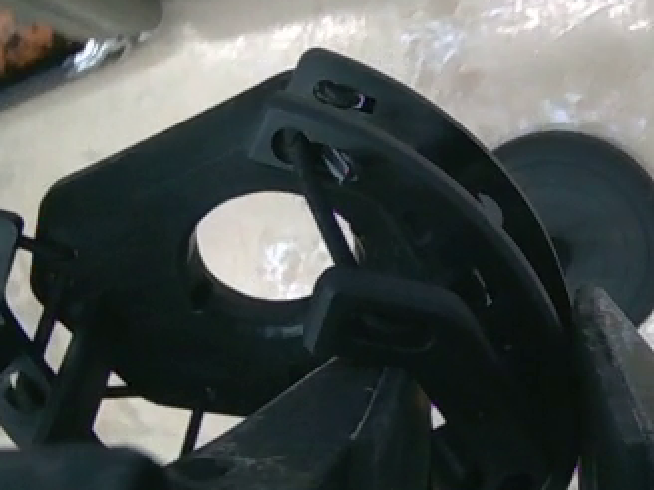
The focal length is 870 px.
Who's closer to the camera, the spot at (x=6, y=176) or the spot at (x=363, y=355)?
The spot at (x=363, y=355)
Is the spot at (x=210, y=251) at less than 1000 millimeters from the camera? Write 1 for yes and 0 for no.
1
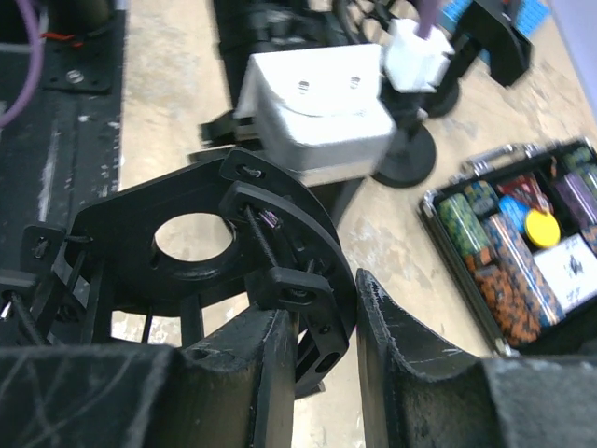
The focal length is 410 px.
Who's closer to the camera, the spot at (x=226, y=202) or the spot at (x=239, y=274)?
The spot at (x=226, y=202)
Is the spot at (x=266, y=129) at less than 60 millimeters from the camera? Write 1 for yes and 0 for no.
0
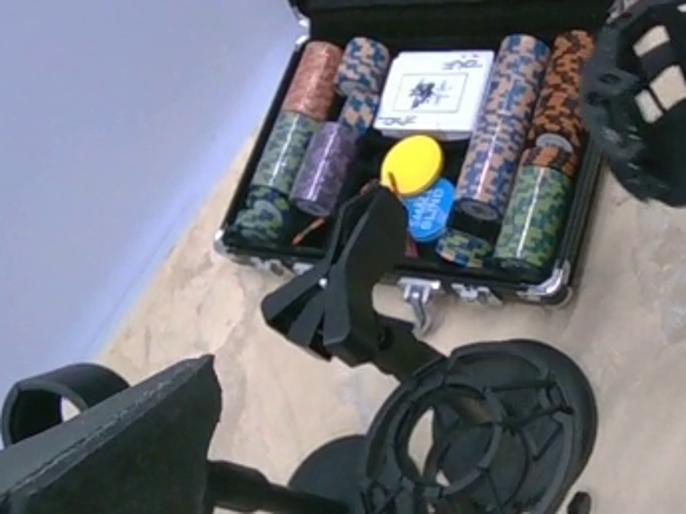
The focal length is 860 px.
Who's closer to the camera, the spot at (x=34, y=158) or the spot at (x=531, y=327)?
The spot at (x=531, y=327)
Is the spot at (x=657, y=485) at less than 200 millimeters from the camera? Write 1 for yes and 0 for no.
0
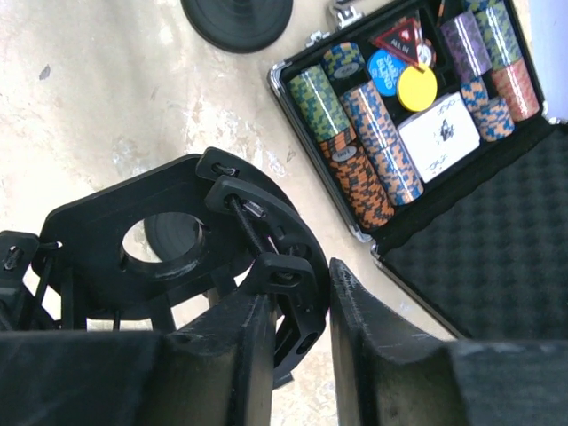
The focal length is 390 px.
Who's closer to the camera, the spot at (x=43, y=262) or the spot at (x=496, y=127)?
The spot at (x=43, y=262)
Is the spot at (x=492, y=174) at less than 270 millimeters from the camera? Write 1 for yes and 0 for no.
0
